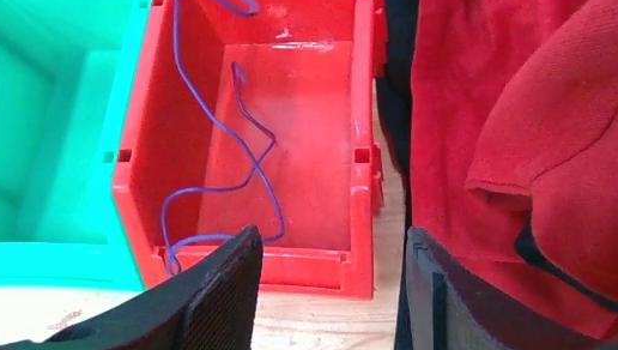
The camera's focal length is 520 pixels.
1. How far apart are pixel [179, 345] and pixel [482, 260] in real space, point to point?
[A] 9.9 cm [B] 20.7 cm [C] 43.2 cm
[B] 20.7 cm
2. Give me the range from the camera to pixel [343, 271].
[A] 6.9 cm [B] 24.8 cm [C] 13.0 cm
[B] 24.8 cm
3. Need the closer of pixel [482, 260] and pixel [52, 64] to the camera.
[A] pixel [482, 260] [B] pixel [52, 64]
[A] pixel [482, 260]
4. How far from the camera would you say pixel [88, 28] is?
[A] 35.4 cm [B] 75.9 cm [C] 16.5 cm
[A] 35.4 cm
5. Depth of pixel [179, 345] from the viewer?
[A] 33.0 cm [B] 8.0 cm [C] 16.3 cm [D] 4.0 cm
[B] 8.0 cm
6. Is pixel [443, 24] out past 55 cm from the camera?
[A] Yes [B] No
[B] No
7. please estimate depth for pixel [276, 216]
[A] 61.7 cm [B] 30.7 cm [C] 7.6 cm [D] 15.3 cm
[B] 30.7 cm
